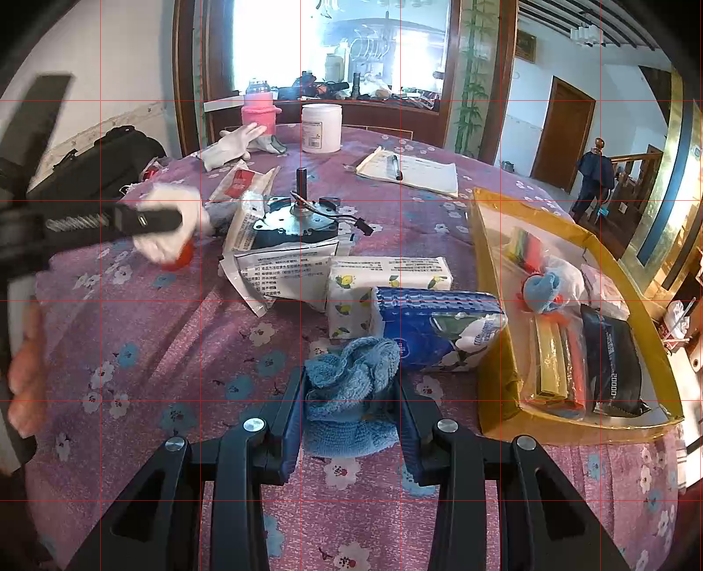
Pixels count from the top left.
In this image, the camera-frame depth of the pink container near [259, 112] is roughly forty-six centimetres.
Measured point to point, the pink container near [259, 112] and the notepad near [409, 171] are thirty-five centimetres apart.
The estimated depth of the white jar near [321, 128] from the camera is forty-six centimetres.
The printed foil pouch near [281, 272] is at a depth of seventeen centimetres.
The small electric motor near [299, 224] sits eighteen centimetres from the camera.
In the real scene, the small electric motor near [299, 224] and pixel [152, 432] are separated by seventeen centimetres, point to point.
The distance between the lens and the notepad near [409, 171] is forty-four centimetres.
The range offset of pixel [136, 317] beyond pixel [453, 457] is twelve centimetres.
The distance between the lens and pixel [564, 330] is sixteen centimetres.
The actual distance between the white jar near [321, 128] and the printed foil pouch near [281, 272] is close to forty-four centimetres.
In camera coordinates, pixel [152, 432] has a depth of twelve centimetres.
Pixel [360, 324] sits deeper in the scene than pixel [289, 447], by ten centimetres.
